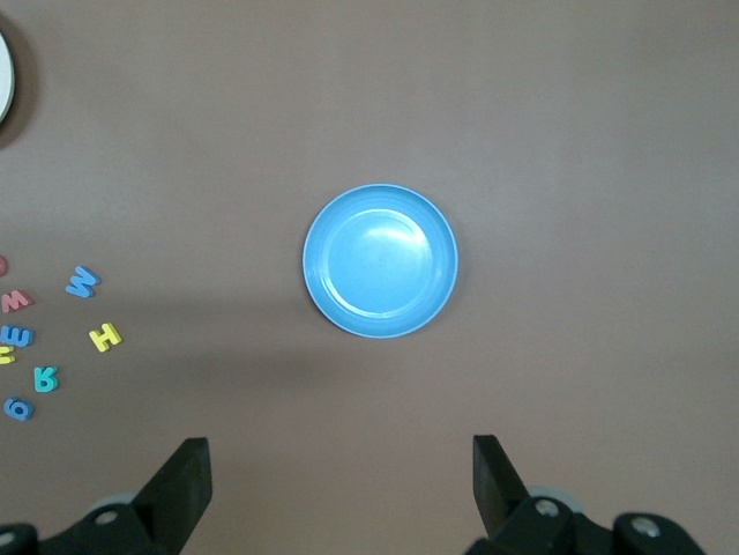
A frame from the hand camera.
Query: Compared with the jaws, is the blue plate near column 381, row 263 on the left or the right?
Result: Right
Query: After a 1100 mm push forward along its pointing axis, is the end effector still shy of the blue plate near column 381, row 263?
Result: No
